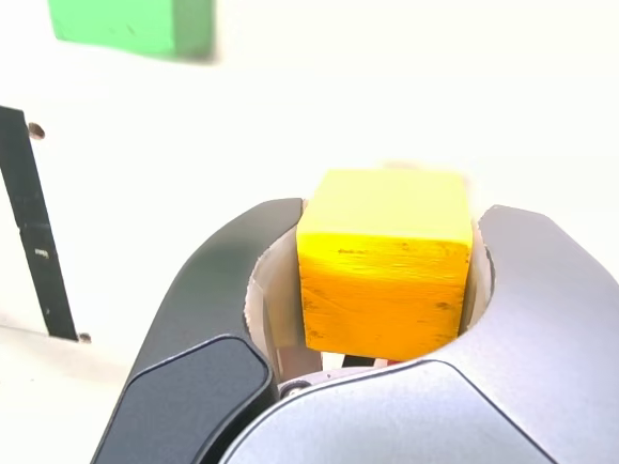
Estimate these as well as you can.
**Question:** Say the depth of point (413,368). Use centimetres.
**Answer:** Its depth is about 6.1 cm.

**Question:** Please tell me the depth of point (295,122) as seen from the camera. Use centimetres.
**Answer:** Maybe 17.9 cm.

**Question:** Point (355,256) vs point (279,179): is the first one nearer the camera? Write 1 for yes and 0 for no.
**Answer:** 1

